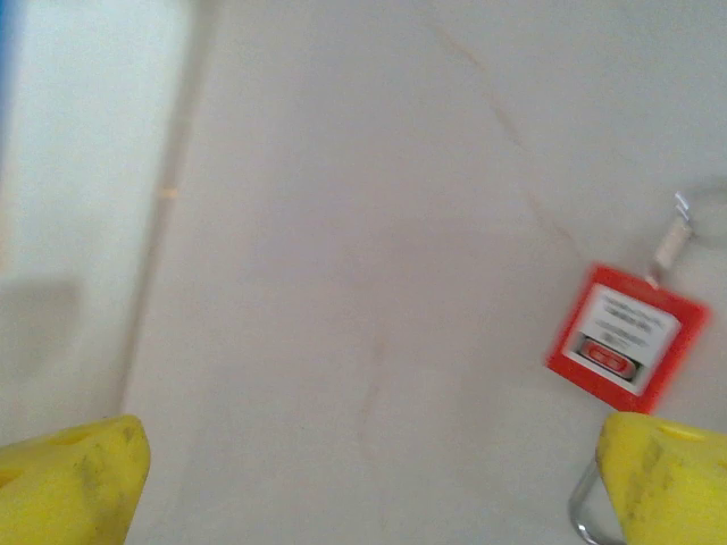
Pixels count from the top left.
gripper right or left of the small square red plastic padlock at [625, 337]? left
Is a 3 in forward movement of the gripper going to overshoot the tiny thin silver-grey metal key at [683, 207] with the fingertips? no
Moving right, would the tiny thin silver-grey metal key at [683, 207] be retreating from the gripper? yes
